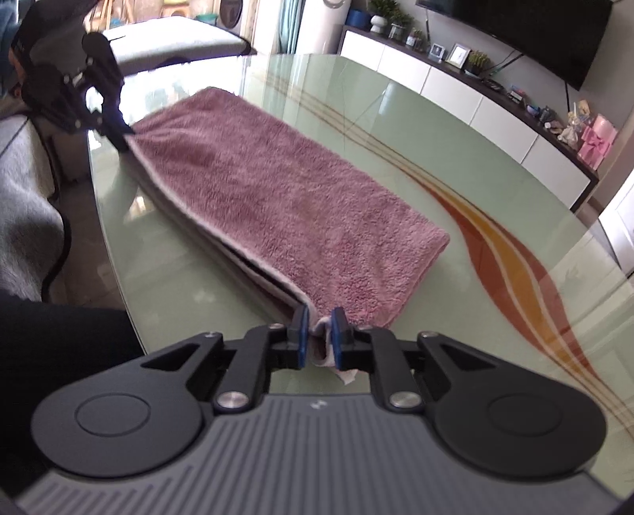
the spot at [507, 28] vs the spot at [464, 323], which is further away When the spot at [507, 28] and the spot at [464, 323] are compared by camera distance, the farther is the spot at [507, 28].
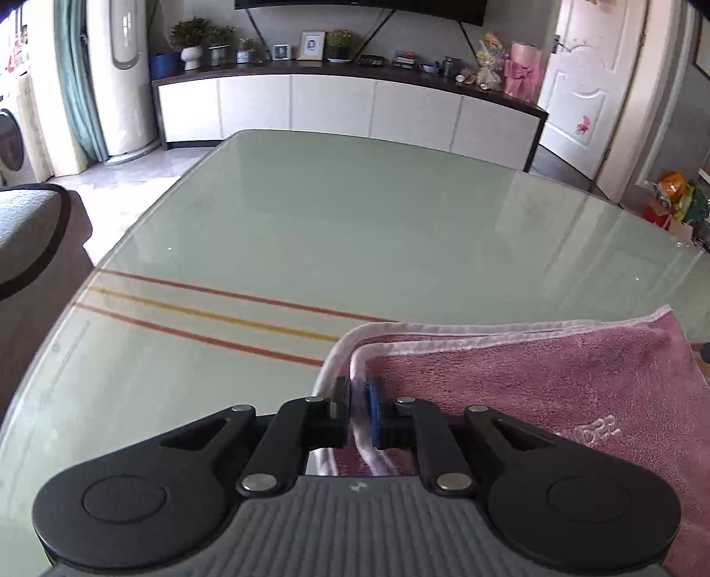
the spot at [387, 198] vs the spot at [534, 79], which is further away When the spot at [387, 198] and the spot at [534, 79] are compared by camera distance, the farther is the spot at [534, 79].
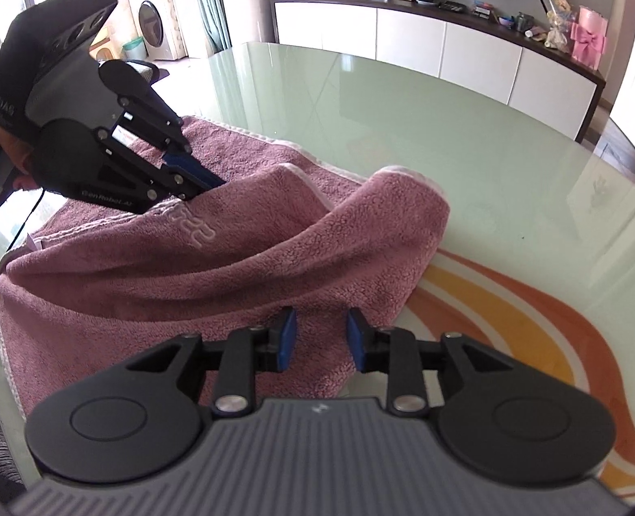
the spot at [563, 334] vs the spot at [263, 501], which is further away When the spot at [563, 334] and the spot at [263, 501] are compared by camera distance, the farther is the spot at [563, 334].
